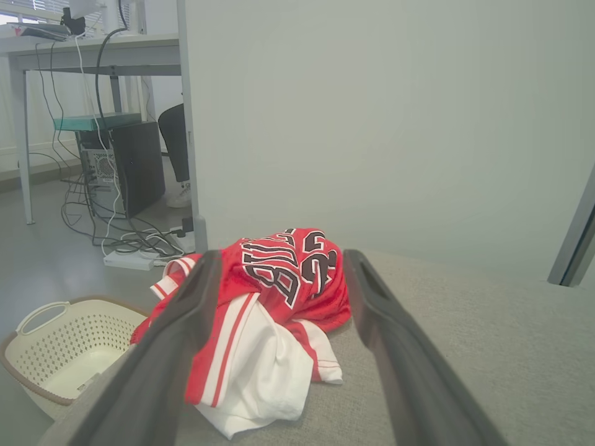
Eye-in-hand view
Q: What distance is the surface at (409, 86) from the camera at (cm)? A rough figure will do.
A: 67 centimeters
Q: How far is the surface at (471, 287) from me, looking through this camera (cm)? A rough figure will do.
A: 41 centimeters
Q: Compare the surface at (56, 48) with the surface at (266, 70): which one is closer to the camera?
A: The surface at (266, 70)
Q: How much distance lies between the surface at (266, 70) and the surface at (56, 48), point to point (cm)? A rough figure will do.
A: 68 centimeters
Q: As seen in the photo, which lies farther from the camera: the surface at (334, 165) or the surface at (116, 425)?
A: The surface at (334, 165)
